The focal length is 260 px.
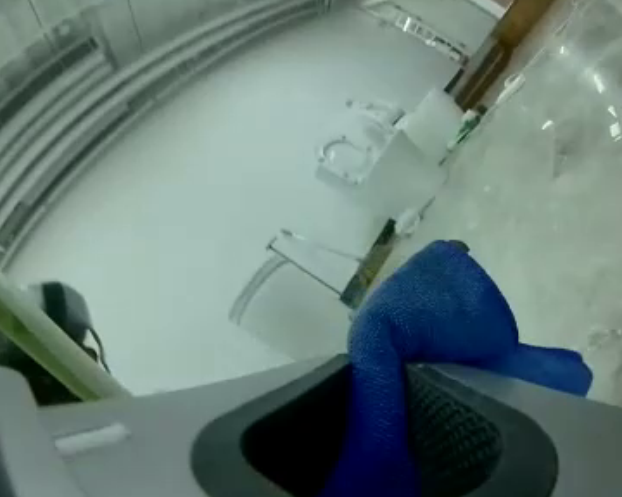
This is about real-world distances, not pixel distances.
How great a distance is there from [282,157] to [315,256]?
2.869ft

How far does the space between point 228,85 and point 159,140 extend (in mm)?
852

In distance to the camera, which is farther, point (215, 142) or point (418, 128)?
point (215, 142)

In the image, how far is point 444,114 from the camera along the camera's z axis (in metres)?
1.517

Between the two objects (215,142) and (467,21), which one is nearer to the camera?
(215,142)

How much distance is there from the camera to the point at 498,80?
147.0 centimetres

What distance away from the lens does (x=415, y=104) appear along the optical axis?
247.8 centimetres

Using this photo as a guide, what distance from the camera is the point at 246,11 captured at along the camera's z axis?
82.74 inches

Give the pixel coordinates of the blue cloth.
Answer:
(415, 349)

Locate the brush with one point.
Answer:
(2, 302)

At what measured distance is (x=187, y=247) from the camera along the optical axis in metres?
1.841

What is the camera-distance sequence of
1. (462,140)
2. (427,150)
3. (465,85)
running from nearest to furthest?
(462,140) → (427,150) → (465,85)

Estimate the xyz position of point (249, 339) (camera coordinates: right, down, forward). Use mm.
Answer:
(-408, 582, 1690)

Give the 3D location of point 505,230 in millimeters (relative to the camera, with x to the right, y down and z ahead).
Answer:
(372, -32, 411)

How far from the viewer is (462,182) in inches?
35.86

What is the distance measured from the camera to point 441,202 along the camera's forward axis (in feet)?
3.427

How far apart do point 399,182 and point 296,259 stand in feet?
3.015

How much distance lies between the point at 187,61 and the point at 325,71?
1405 mm

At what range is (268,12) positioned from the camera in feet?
7.515
